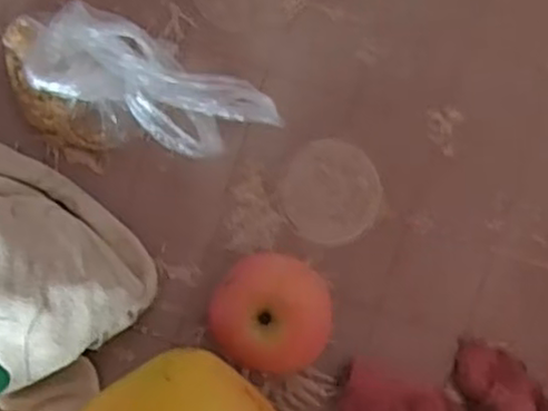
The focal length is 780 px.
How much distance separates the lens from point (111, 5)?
52.8 centimetres

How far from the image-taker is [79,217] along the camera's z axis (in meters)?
0.48

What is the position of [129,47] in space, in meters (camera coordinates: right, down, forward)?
(-0.088, -0.096, 0.475)

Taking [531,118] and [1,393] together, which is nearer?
[1,393]

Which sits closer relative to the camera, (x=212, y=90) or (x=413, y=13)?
(x=212, y=90)

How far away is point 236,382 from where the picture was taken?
0.41 meters

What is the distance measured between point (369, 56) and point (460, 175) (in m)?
0.10

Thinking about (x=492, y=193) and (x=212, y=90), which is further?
(x=492, y=193)

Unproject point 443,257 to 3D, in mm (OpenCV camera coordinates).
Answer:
(113, 35, 527)

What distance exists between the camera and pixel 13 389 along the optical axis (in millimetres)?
462

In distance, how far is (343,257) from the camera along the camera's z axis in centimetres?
52.1

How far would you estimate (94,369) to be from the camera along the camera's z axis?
0.48m

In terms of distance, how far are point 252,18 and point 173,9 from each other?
54mm

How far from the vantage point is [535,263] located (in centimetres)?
53.2

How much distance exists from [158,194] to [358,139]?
5.46 inches

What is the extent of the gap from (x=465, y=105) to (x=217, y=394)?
269 millimetres

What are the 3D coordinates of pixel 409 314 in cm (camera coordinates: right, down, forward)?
(8.9, 7.2, 52.1)

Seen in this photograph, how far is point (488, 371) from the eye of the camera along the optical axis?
1.652 ft

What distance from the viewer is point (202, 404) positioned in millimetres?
390

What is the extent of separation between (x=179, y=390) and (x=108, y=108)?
184 mm

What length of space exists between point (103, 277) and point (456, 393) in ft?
0.78
